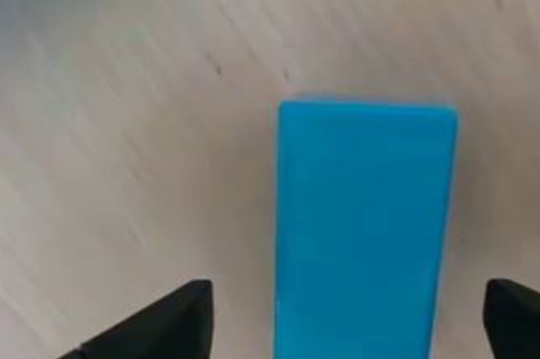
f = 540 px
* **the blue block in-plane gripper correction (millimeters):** right by 0 and up by 13
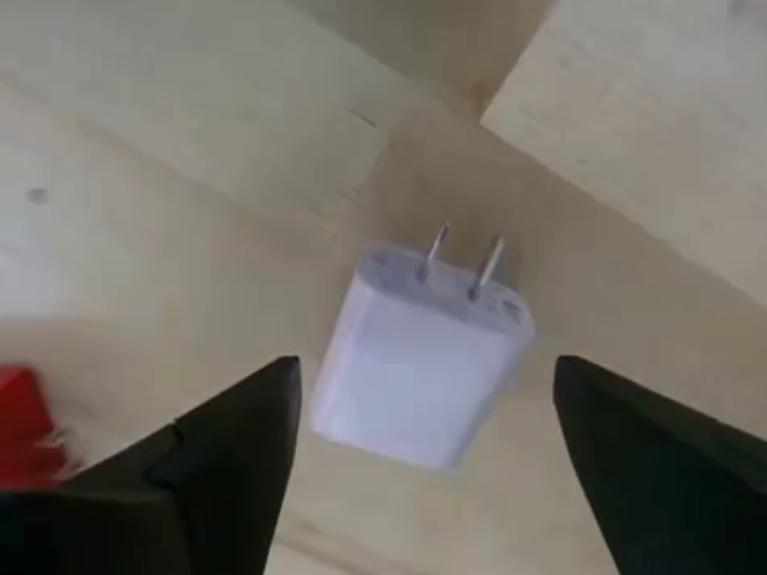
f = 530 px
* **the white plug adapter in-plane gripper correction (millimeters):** left by 4 and up by 8
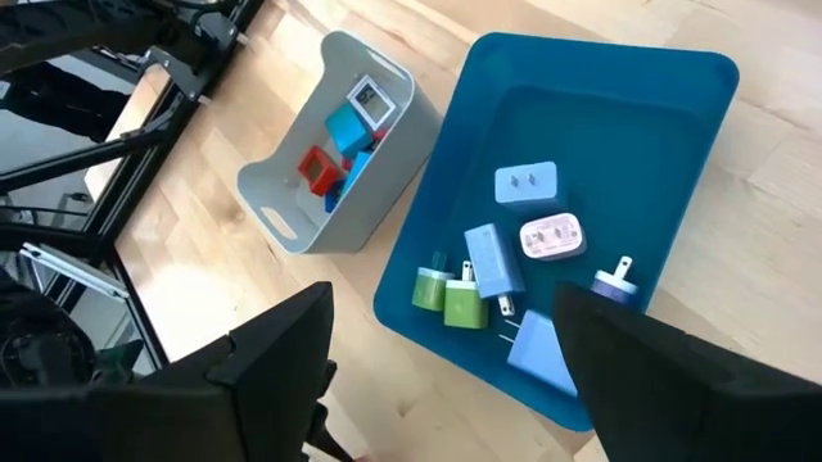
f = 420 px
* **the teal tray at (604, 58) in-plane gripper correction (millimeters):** right by 135 and up by 65
